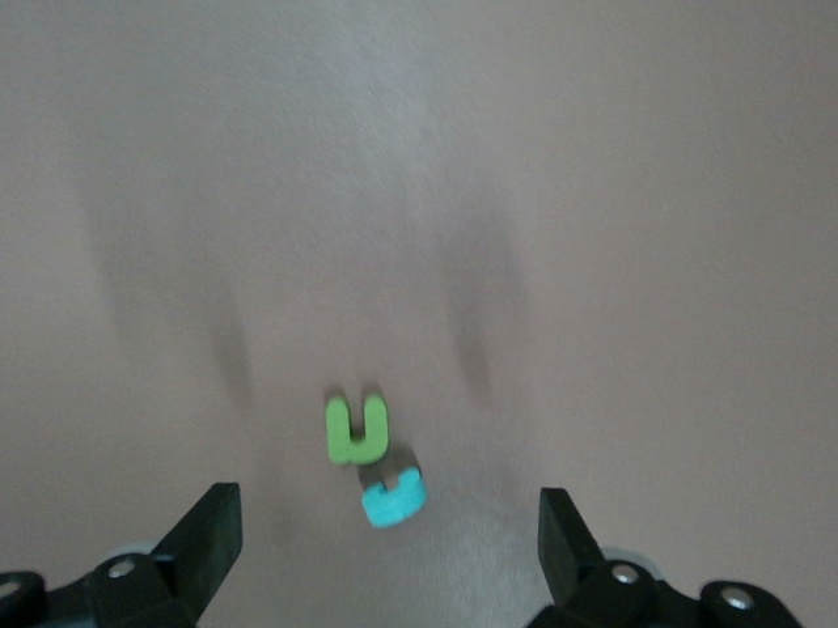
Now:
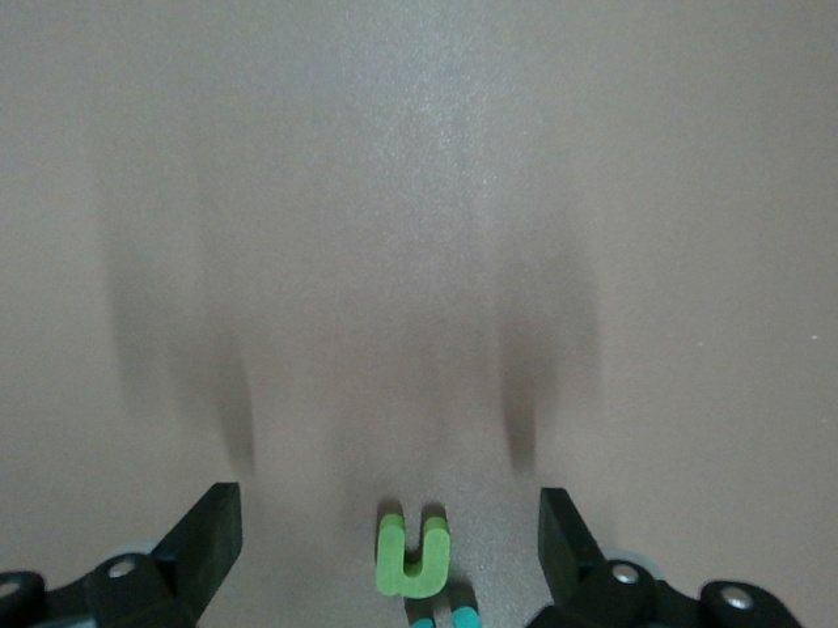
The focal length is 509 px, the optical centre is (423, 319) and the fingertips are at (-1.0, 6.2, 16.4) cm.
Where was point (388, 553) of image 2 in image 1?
[336, 428]
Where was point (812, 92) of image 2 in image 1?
out of view
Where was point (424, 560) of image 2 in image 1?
[367, 430]
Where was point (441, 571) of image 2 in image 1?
[383, 437]
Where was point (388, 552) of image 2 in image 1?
[335, 426]
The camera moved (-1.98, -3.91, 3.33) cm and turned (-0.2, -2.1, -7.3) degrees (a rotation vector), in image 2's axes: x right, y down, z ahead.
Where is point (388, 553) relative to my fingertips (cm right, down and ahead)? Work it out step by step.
In image 1: (336, 428)
Lens distortion: small
Corrected for the turn = (336, 428) rotated by (0.2, 2.1, 7.3) degrees = (342, 415)
Shift in y = 415 − 553 = -138 px
Pixels from centre = 415 − 319 = 96 px
Depth = (focal length × move down − pixels from centre × move ahead) / shift = (509 × (-3.91) − 96 × 3.33) / (-138) = (-1990.19 − 319.68) / (-138) = -2309.87 / (-138) = 16.7 cm
Right of the camera = (x − centre x) × depth / focal length = (388 − 423) × 16.7 / 509 = -1.1 cm
Down from the camera = (y − centre y) × depth / focal length = (553 − 319) × 16.7 / 509 = 7.7 cm
From the fingertips = (right, down, depth) − fingertips = (-1.1, 7.7, 16.7) − (-1.0, 6.2, 16.4) = (-0.1, 1.5, 0.3) cm
Between the fingers? maybe
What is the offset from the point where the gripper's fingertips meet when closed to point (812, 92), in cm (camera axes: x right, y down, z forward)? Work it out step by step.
In image 1: out of view, so can't triangulate
Depth by eye ≈ 16.0 cm
Right of the camera ≈ 12.4 cm
Down from the camera ≈ -7.2 cm
From the fingertips = (right, down, depth) − fingertips = (12.4, -7.2, 16.0) − (-1.0, 6.2, 16.4) = (13.4, -13.4, -0.4) cm
Between the fingers? no
